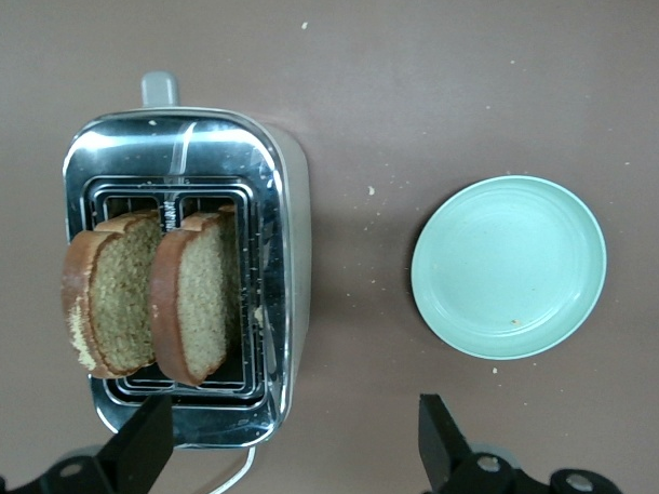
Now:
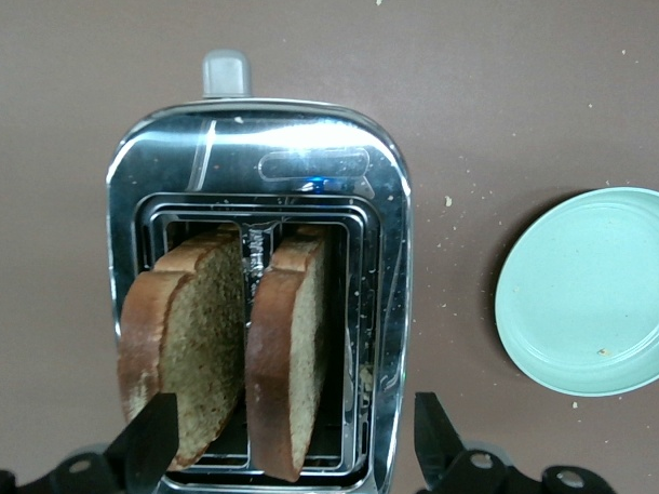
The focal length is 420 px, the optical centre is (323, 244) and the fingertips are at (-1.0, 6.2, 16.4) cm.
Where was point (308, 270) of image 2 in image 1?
[207, 232]
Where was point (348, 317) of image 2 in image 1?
[240, 268]
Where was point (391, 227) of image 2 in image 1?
[265, 198]
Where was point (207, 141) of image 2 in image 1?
[132, 138]
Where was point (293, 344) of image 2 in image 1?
[184, 279]
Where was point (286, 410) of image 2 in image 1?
[176, 324]
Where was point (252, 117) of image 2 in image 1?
[162, 120]
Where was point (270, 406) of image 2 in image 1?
[164, 321]
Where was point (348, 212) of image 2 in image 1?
[234, 188]
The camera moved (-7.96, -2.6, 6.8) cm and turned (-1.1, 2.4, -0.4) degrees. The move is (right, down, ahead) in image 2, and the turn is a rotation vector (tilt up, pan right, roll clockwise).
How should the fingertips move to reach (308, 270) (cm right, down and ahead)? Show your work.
In image 1: (207, 232)
Lens distortion: small
Without the rotation = (207, 232) rotated by (1.1, -2.4, 0.4) degrees = (188, 223)
Disparity in x = 188 − 308 = -120 px
Pixels from centre = 188 − 323 = -135 px
Depth = (focal length × move right − pixels from centre × move ahead) / disparity = (420 × (-7.96) − (-135) × 6.8) / (-120) = (-3343.2 − (-918)) / (-120) = -2425.2 / (-120) = 20.2 cm
Right of the camera = (x − centre x) × depth / focal length = (308 − 323) × 20.2 / 420 = -0.7 cm
Down from the camera = (y − centre y) × depth / focal length = (270 − 244) × 20.2 / 420 = 1.3 cm
Offset = (right, down, depth) − fingertips = (-0.7, 1.3, 20.2) − (-1.0, 6.2, 16.4) = (0.3, -4.9, 3.8) cm
Would closing now pinch that exact spot? no
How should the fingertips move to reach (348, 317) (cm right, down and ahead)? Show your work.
In image 1: (240, 268)
Lens distortion: small
Without the rotation = (240, 268) rotated by (1.1, -2.4, 0.4) degrees = (222, 259)
Disparity in x = 222 − 348 = -126 px
Pixels from centre = 222 − 323 = -101 px
Depth = (focal length × move right − pixels from centre × move ahead) / disparity = (420 × (-7.96) − (-101) × 6.8) / (-126) = (-3343.2 − (-686.8)) / (-126) = -2656.4 / (-126) = 21.1 cm
Right of the camera = (x − centre x) × depth / focal length = (348 − 323) × 21.1 / 420 = 1.3 cm
Down from the camera = (y − centre y) × depth / focal length = (317 − 244) × 21.1 / 420 = 3.7 cm
Offset = (right, down, depth) − fingertips = (1.3, 3.7, 21.1) − (-1.0, 6.2, 16.4) = (2.3, -2.5, 4.7) cm
Would closing now pinch that exact spot? no
